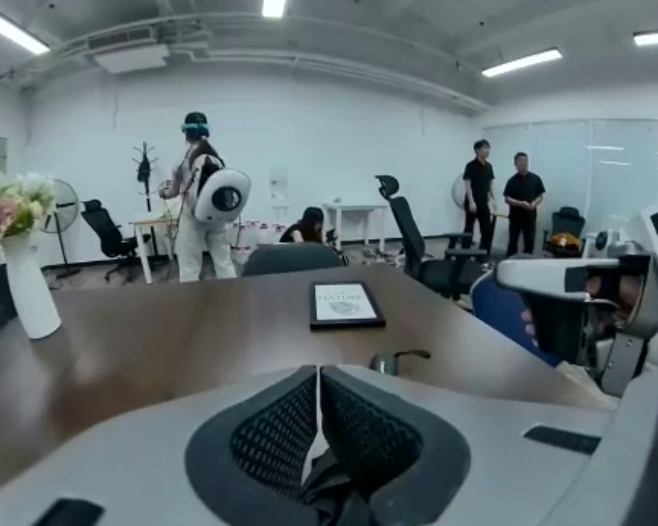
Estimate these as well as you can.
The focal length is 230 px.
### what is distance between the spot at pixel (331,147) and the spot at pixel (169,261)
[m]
That's roughly 2.817 m.

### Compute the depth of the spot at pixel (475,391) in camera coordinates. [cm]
Close to 27.7 cm.

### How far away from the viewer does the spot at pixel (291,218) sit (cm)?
The spot at pixel (291,218) sits about 322.1 cm away.

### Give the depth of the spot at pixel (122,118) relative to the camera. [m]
2.062 m, roughly.

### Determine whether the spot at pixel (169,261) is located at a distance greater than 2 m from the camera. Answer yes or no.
yes

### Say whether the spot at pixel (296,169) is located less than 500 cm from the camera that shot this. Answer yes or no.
yes

